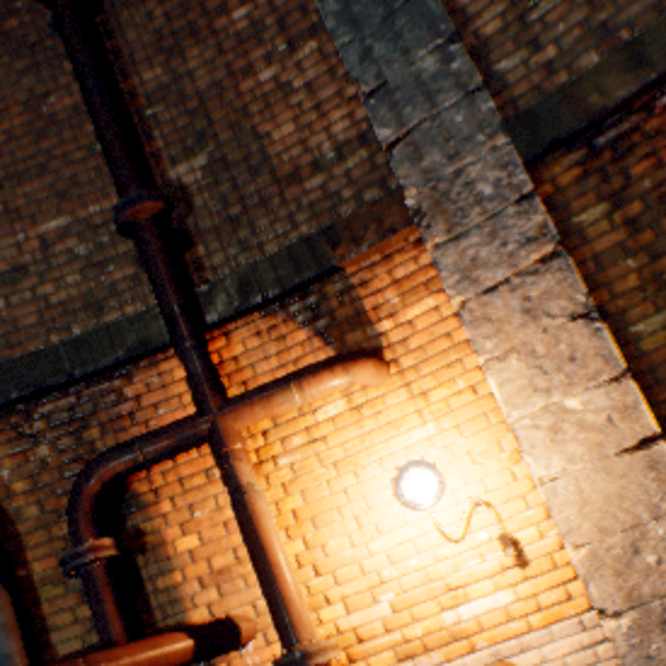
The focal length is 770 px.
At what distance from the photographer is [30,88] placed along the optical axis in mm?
6067

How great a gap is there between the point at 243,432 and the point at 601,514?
2.18m

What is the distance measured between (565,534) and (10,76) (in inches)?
201

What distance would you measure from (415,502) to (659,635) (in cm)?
145

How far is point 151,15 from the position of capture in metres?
6.20

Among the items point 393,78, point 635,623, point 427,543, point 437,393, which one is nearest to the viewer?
point 635,623

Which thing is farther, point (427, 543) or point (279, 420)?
point (279, 420)

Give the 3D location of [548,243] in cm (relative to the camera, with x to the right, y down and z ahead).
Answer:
(119, -45, 468)

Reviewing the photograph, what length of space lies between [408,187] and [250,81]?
1.55m

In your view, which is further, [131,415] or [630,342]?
[131,415]

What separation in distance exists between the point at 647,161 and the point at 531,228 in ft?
2.34

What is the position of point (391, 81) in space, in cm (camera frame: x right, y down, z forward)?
(33, -149, 530)

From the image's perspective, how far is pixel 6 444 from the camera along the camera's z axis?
4897mm

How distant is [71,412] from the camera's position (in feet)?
16.5

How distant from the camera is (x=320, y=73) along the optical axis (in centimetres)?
571

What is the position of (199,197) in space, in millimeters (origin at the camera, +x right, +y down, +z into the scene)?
(-943, -883, 5602)

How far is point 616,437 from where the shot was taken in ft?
14.0

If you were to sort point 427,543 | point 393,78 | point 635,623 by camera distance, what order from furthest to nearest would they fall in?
point 393,78, point 427,543, point 635,623

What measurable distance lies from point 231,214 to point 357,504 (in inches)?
86.4

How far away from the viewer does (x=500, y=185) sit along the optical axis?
4.87m

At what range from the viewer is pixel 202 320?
514 centimetres

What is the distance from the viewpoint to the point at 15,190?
573 cm

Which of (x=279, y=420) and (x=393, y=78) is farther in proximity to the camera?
(x=393, y=78)
